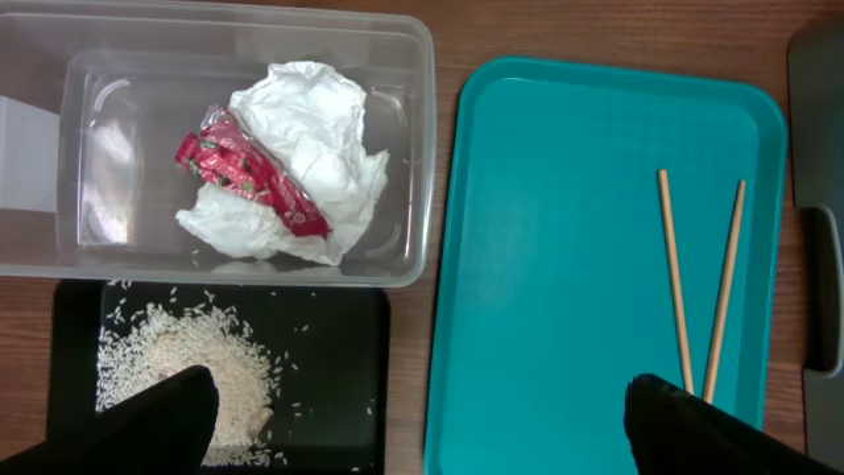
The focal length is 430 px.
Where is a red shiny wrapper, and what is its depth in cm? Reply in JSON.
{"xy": [220, 156], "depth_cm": 34.6}
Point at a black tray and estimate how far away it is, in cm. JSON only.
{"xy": [330, 442], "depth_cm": 38.2}
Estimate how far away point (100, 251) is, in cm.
37.3
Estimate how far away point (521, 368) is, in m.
0.391
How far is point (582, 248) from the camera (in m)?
0.395
